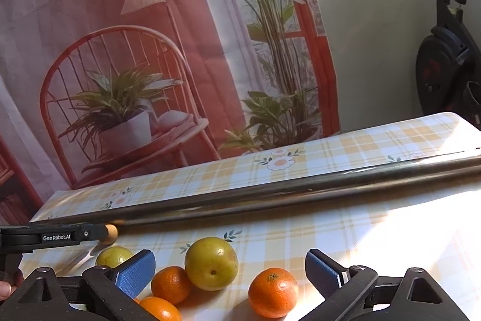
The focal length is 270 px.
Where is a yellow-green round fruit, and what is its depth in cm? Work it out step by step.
Position in the image: (211, 261)
Endpoints: (184, 264), (238, 264)
Size in pixels = 238 - 184 = 54 px
Actual size: about 4.5 cm
Distance from the camera = focal length * actual size / size in pixels = 270 * 4.5 / 54 = 22.5 cm
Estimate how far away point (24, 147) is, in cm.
53.5
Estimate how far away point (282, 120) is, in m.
0.820
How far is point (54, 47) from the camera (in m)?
0.466
